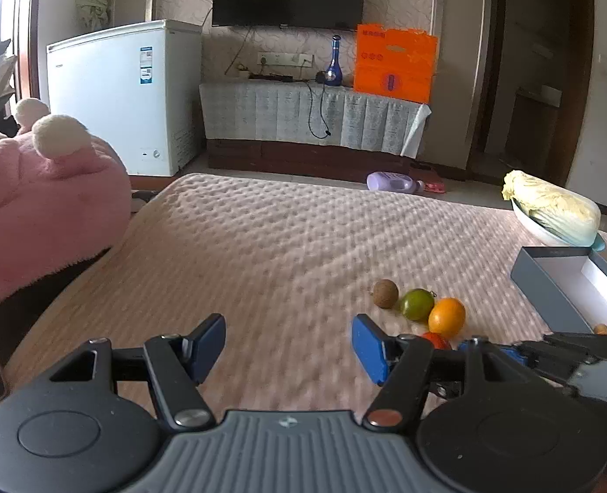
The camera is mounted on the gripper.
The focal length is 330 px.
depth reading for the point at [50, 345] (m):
0.196
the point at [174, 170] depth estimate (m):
1.635
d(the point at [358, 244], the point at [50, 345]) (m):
0.333
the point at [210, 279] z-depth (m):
0.295
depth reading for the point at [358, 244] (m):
0.375
